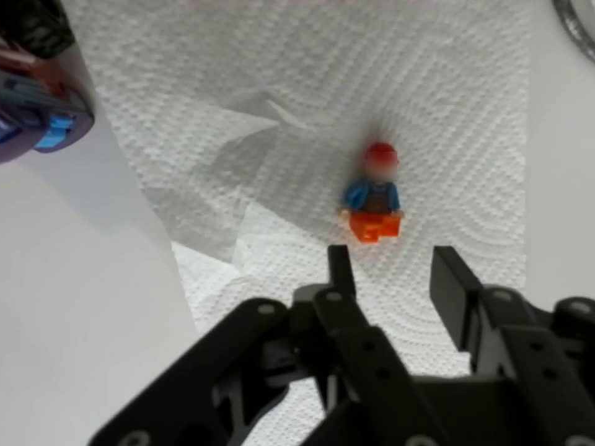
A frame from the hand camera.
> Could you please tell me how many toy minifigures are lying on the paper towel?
One minifigure.
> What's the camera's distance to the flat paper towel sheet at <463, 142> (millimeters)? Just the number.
180
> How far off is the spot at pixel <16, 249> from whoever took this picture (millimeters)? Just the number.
179
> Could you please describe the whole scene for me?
A white, textured paper towel with a folded or torn area is spread on a pale surface, and a small, colorful toy figure rests on it. Black gripper fingers come in from the bottom of the view. A purple and blue object with a dark part is partly visible at the upper left, and the edge of a shiny, curved metallic object shows at the upper right.
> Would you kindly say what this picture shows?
A small toy minifigure with a red top, blue arms and orange legs lies on a white paper towel, with black gripper fingers reaching in from the bottom of the view.
